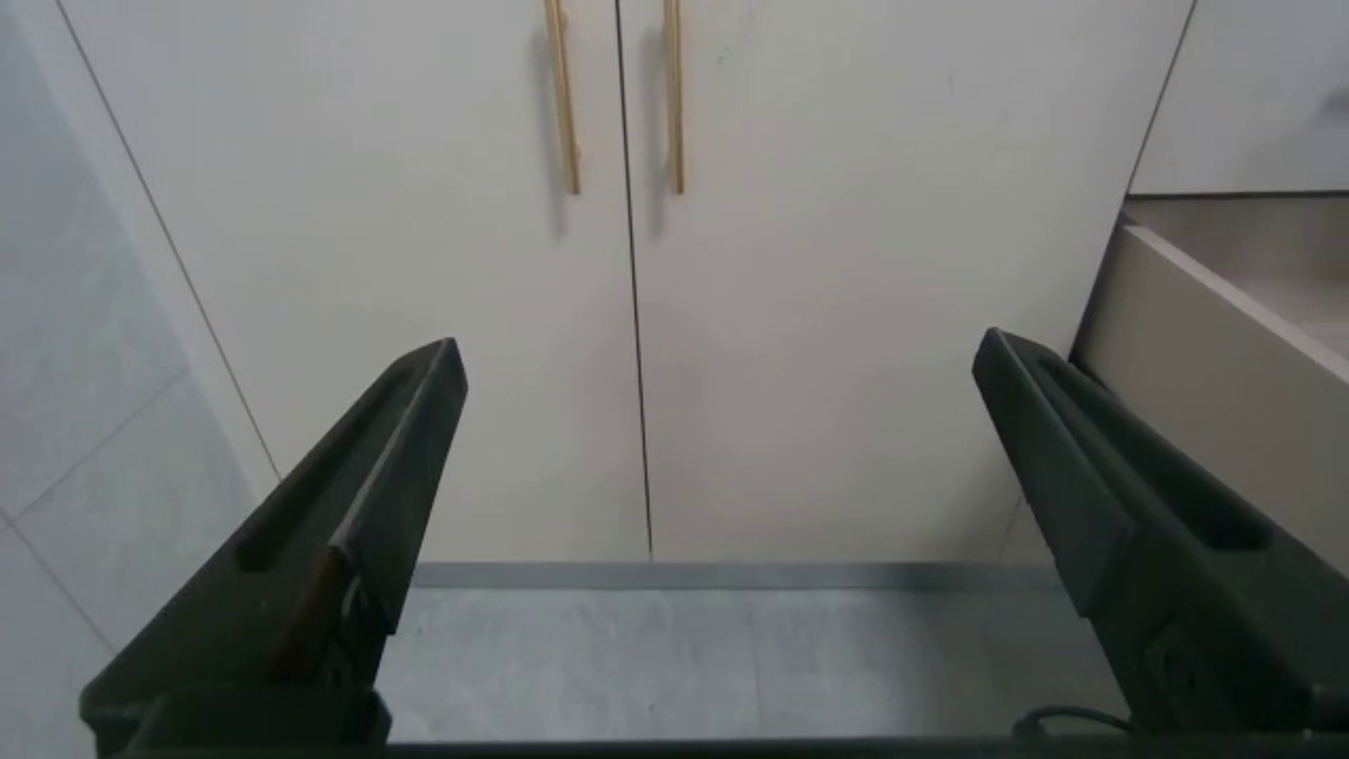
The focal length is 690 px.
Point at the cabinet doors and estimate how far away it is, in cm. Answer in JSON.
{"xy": [846, 251], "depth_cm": 57.4}
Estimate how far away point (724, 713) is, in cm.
75.2
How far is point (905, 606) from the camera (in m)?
0.860
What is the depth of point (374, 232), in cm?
57.1
